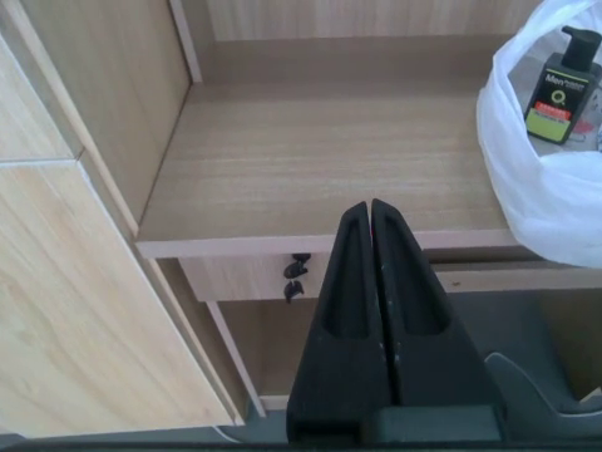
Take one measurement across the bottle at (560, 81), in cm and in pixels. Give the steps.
Physical size: about 6.4 cm
Edges: (542, 72), (590, 96)
Size in pixels = sqrt((590 - 542)^2 + (96 - 72)^2) = 54 px
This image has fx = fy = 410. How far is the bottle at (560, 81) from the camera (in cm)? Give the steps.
Distance from the camera = focal length * physical size / size in pixels = 410 * 6.4 / 54 = 48.6 cm
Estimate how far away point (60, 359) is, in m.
0.615
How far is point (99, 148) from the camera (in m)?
0.371
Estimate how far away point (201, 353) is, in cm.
65.9
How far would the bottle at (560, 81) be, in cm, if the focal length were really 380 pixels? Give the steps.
Distance from the camera = focal length * physical size / size in pixels = 380 * 6.4 / 54 = 45.0 cm
